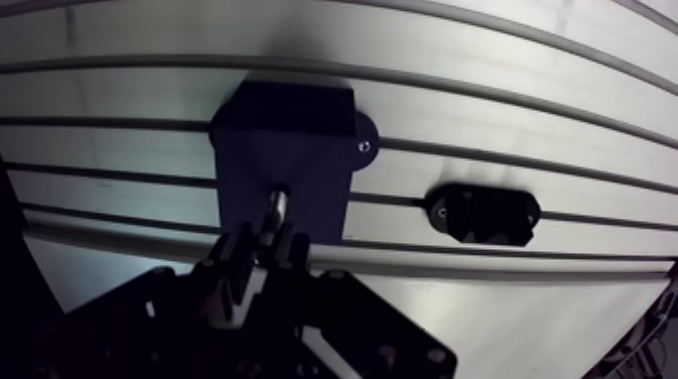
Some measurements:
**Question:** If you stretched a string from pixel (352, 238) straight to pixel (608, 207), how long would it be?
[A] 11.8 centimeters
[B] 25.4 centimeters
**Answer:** [B]

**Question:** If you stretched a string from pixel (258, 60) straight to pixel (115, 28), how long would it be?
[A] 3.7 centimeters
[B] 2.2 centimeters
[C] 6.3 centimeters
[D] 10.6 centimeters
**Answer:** [D]

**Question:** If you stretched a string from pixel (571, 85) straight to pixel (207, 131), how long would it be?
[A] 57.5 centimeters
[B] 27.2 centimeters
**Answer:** [B]

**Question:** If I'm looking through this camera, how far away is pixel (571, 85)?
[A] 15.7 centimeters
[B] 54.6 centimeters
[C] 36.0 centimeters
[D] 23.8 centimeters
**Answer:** [D]

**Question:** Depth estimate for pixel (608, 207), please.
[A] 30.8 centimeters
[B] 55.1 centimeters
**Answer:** [A]

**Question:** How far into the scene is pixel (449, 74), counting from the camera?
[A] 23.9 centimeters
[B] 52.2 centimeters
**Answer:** [A]

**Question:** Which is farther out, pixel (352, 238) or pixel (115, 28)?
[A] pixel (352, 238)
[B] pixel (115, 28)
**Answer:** [A]

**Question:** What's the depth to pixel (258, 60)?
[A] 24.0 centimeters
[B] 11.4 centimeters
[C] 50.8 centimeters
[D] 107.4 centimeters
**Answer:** [A]

